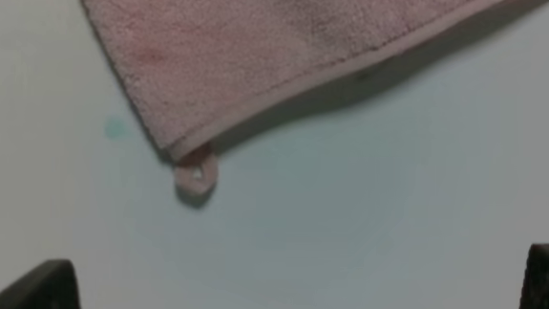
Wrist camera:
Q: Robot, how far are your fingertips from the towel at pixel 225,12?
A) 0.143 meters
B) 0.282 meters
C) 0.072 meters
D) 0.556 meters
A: A)
